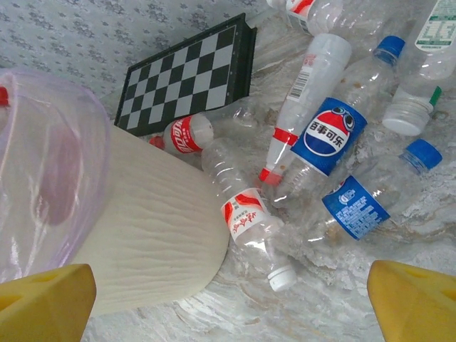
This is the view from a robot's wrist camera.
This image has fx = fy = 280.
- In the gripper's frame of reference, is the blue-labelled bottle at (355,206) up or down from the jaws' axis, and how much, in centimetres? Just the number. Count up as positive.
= -7.6
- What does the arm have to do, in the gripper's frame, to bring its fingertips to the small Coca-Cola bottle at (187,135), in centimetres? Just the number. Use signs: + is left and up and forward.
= 6.9, -7.1, 37.6
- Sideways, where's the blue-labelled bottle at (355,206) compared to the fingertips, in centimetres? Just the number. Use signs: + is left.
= -12.4
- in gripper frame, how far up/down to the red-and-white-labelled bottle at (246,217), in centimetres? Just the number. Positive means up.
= -12.4
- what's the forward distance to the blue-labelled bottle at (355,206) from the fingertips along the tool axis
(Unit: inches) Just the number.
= 6.4
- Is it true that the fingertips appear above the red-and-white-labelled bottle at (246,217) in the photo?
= no
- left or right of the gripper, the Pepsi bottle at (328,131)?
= right
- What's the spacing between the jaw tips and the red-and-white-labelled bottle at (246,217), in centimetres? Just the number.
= 24.9
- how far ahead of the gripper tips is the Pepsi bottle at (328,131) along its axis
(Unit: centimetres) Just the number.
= 23.3
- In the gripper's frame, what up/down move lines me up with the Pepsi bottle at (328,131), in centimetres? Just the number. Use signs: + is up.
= -2.1
